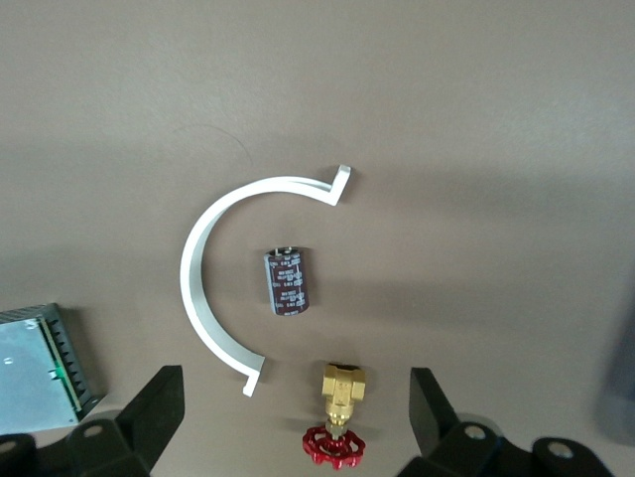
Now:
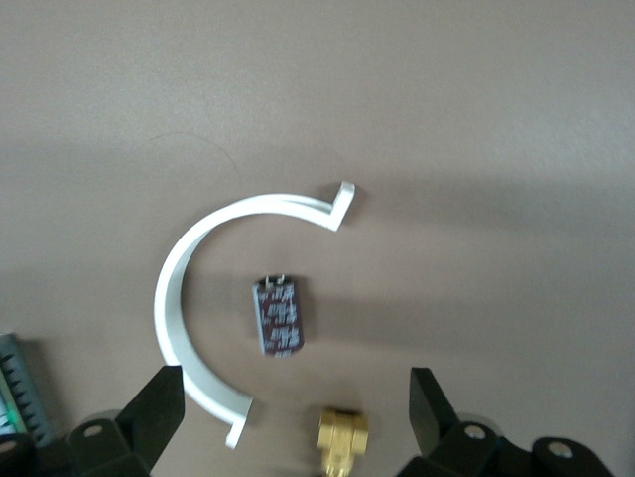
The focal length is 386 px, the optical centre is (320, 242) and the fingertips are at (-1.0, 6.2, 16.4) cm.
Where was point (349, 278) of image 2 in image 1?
[348, 249]
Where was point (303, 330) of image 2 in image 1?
[308, 294]
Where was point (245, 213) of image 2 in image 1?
[257, 192]
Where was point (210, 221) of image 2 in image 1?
[227, 200]
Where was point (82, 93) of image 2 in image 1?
[115, 92]
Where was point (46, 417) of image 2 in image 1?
[84, 377]
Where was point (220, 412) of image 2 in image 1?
[238, 366]
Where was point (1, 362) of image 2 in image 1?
[49, 325]
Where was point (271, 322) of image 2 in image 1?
[280, 286]
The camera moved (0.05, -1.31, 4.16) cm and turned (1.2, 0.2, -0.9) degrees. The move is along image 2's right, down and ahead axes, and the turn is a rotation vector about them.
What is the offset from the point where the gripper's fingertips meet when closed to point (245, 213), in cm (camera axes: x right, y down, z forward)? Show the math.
Same point in image 1: (257, 192)
Lens distortion: small
With the camera's turn undone = (257, 192) rotated by (-1.2, -0.2, 0.9) degrees = (257, 199)
Shift in y = 199 - 213 = -14 px
Pixels from centre = 199 - 242 = -43 px
Depth = (focal length * move down - pixels from centre * move ahead) / shift = (386 * (-1.31) - (-43) * 4.16) / (-14) = (-505.66 - (-178.88)) / (-14) = -326.78 / (-14) = 23.3 cm
Right of the camera = (x - centre x) * depth / focal length = (245 - 320) * 23.3 / 386 = -4.5 cm
Down from the camera = (y - centre y) * depth / focal length = (213 - 242) * 23.3 / 386 = -1.8 cm
From the fingertips = (right, down, depth) - fingertips = (-4.5, -1.8, 23.3) - (-1.0, 6.2, 16.4) = (-3.5, -8.0, 6.9) cm
Between the fingers? no
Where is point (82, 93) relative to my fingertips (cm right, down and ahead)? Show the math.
Same point in image 1: (115, 92)
Lens distortion: small
With the camera's turn undone = (115, 92) rotated by (-1.2, -0.2, 0.9) degrees = (117, 98)
Shift in x = 117 - 82 = 35 px
Pixels from centre = 117 - 320 = -203 px
Depth = (focal length * move right - pixels from centre * move ahead) / shift = (386 * 0.05 - (-203) * 4.16) / 35 = (19.3 - (-844.48)) / 35 = 863.78 / 35 = 24.7 cm
Right of the camera: about -15.4 cm
Down from the camera: about -9.6 cm
From the fingertips = (right, down, depth) - fingertips = (-15.4, -9.6, 24.7) - (-1.0, 6.2, 16.4) = (-14.4, -15.8, 8.3) cm
Between the fingers? no
